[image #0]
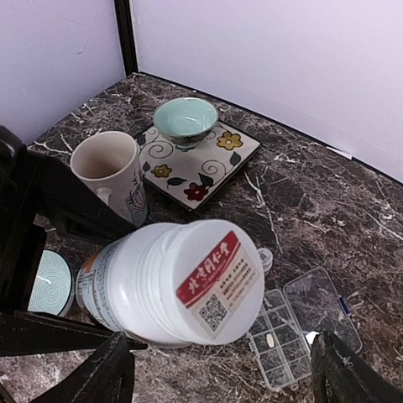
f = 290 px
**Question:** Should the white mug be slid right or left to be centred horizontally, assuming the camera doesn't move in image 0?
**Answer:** Right

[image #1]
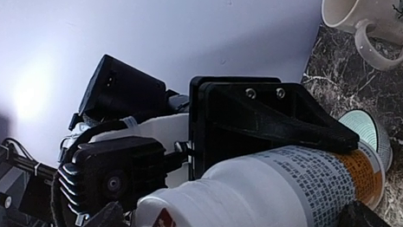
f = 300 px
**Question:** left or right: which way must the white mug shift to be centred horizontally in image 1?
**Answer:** Left

